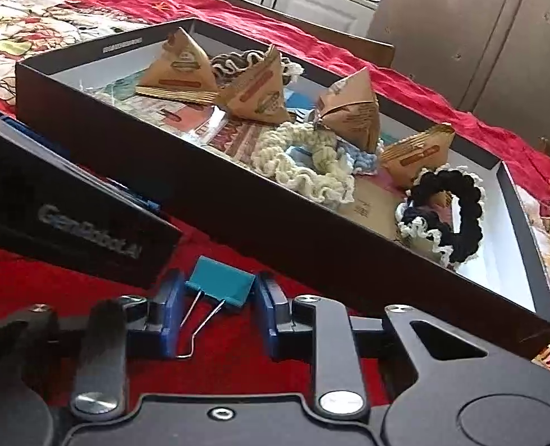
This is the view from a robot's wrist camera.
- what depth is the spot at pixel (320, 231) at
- Approximately 0.178 m.
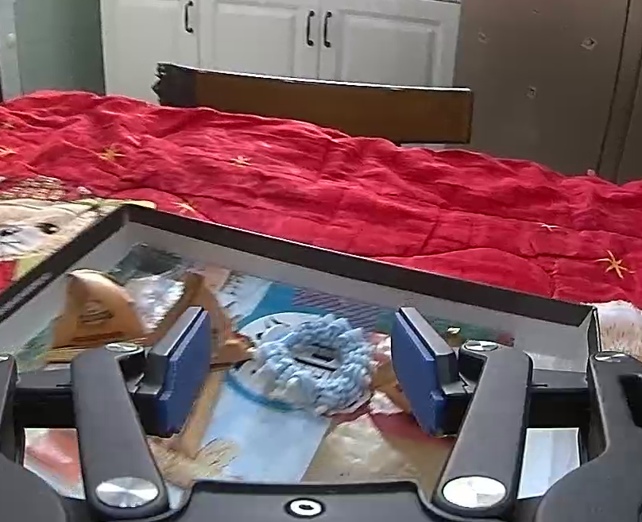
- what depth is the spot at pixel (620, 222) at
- Approximately 0.484 m.
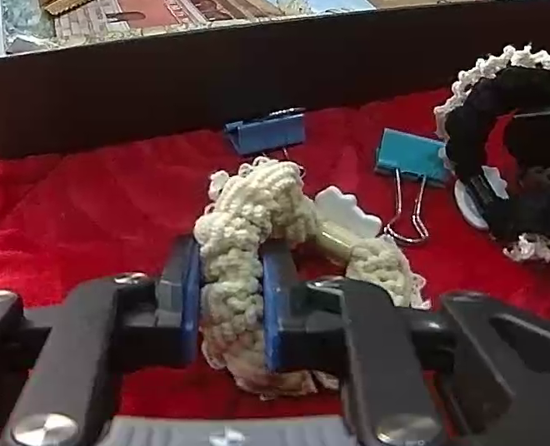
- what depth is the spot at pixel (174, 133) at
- Approximately 0.219 m.
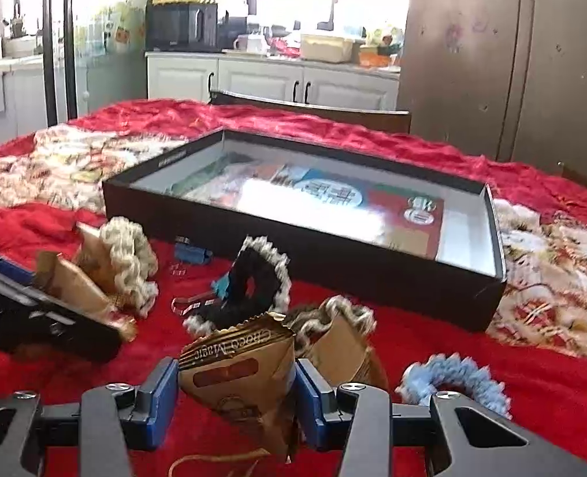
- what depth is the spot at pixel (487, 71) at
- Approximately 1.309 m.
